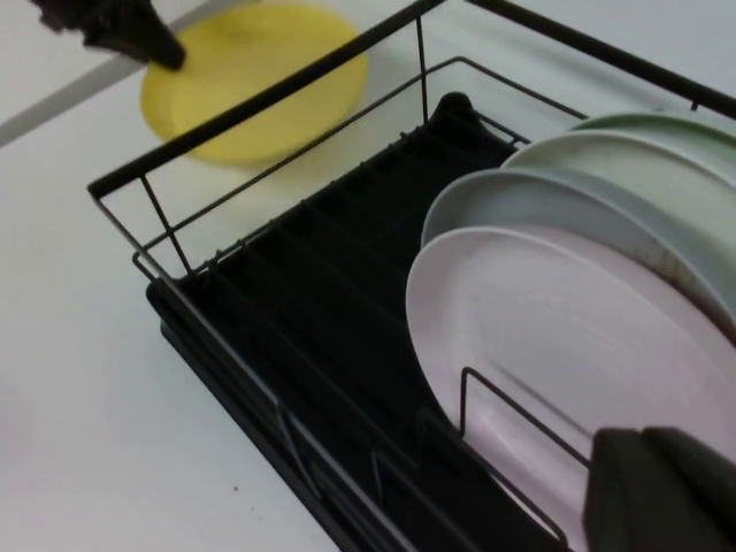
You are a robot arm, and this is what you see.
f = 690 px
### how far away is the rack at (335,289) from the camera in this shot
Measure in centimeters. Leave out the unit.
44.4

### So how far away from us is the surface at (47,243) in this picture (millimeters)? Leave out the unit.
515

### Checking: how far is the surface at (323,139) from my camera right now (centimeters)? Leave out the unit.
53.0

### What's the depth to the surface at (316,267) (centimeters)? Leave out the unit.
45.7

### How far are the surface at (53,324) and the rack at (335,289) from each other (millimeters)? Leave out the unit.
195

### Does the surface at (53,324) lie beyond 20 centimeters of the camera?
Yes.

